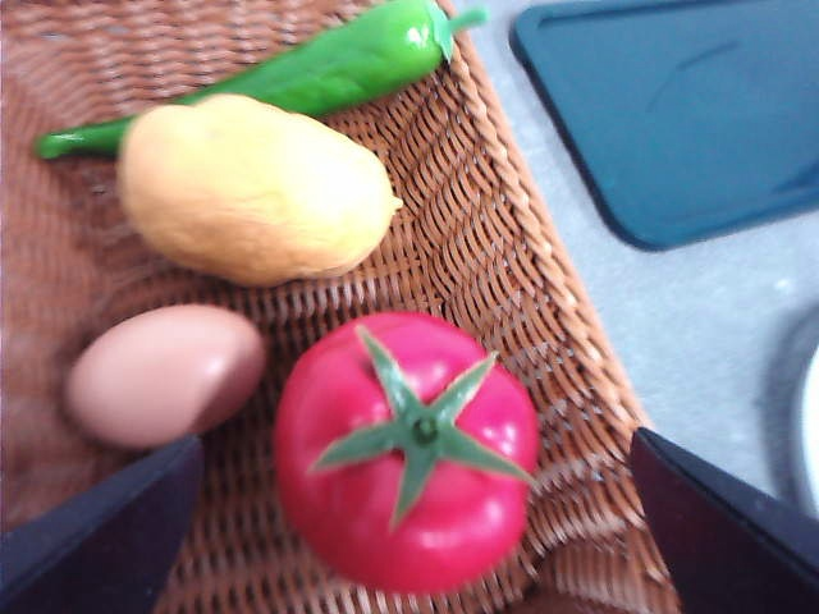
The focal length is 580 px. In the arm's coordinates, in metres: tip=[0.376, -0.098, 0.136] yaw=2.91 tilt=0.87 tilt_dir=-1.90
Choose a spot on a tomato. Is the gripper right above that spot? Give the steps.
Tomato: at (406, 450)
Going straight down, the gripper lands at: (411, 477)
Gap right in the image ≈ -0.002 m
Gap up in the image ≈ 0.007 m
Image right, in the arm's axes = (cos(yaw), sin(yaw)) = (cos(2.91), sin(2.91)) = (-0.973, 0.230)
Image up, in the arm's axes = (-sin(yaw), cos(yaw)) = (-0.230, -0.973)
Move = gap right × image right + gap up × image up = -0.002 × (-0.973, 0.230) + 0.007 × (-0.230, -0.973) = (0.000, -0.007) m
Target = tip + move = (0.376, -0.098) + (0.000, -0.007) = (0.376, -0.105) m
Length of the move = √(0.000² + (-0.007)²) = 0.007 m
Lined up (within 0.02 m)? 0.007 < 0.02, so yes
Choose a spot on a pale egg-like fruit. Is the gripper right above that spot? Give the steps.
Pale egg-like fruit: at (163, 372)
Going straight down, the gripper lands at: (411, 477)
Gap right in the image ≈ -0.074 m
Gap up in the image ≈ 0.037 m
Image right, in the arm's axes = (cos(yaw), sin(yaw)) = (cos(2.91), sin(2.91)) = (-0.973, 0.230)
Image up, in the arm's axes = (-sin(yaw), cos(yaw)) = (-0.230, -0.973)
Move = gap right × image right + gap up × image up = -0.074 × (-0.973, 0.230) + 0.037 × (-0.230, -0.973) = (0.063, -0.053) m
Target = tip + move = (0.376, -0.098) + (0.063, -0.053) = (0.439, -0.151) m
Length of the move = √(0.063² + (-0.053)²) = 0.082 m
Lined up (within 0.02 m)? 0.082 ≥ 0.02, so no
